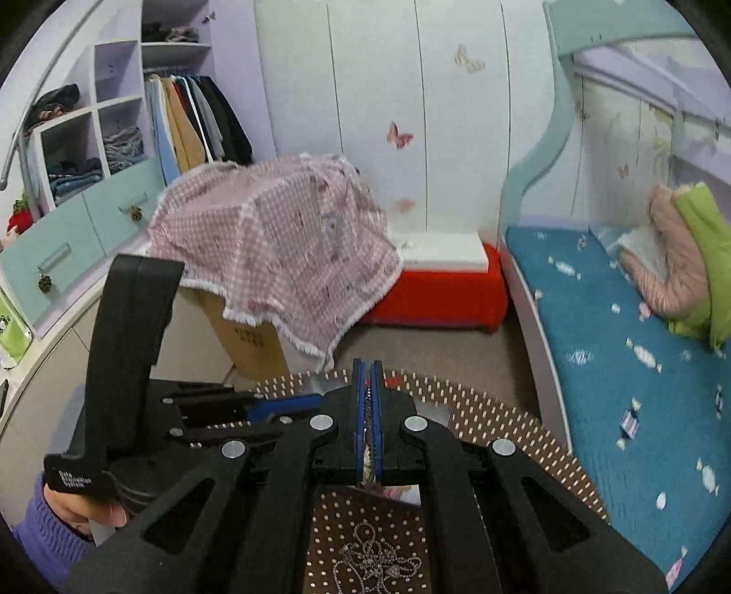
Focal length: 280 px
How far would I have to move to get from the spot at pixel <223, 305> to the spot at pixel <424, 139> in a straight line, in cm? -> 110.7 centimetres.
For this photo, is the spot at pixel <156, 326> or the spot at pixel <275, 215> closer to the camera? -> The spot at pixel <156, 326>.
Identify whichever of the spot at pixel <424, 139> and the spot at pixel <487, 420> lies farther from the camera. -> The spot at pixel <424, 139>.
